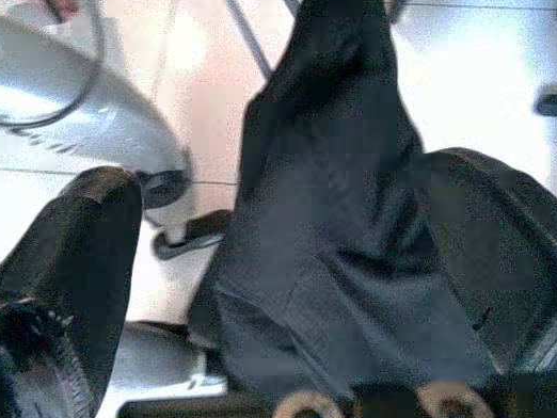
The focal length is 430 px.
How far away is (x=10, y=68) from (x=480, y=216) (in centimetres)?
32.3

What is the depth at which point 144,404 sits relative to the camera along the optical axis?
0.05m

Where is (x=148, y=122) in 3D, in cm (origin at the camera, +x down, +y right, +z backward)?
(-8.6, -12.9, -41.8)

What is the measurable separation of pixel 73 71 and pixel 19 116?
0.175 ft

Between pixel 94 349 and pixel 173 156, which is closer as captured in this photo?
pixel 94 349

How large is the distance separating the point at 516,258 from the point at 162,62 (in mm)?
949

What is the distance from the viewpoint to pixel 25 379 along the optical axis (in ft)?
0.20

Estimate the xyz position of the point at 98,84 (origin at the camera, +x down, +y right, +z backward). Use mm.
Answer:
(-104, -150, -349)

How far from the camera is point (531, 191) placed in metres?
0.08

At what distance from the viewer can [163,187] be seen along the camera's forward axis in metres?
0.51

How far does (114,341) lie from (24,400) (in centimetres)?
1.9

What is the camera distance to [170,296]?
796mm

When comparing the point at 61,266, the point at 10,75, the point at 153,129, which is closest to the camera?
the point at 61,266

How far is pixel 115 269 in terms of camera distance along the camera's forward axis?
79 millimetres

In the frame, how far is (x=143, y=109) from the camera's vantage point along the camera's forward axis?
0.41 meters

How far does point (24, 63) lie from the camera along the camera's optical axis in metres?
0.30

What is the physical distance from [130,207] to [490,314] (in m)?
0.07

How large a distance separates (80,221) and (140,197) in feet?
0.09

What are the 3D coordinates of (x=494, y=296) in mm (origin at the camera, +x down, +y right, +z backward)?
(16, 38, -78)

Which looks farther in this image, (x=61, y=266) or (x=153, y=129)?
(x=153, y=129)

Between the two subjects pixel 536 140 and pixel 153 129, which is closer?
pixel 153 129

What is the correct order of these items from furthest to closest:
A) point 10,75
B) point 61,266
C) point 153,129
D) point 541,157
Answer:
1. point 541,157
2. point 153,129
3. point 10,75
4. point 61,266

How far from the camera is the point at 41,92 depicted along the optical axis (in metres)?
0.31
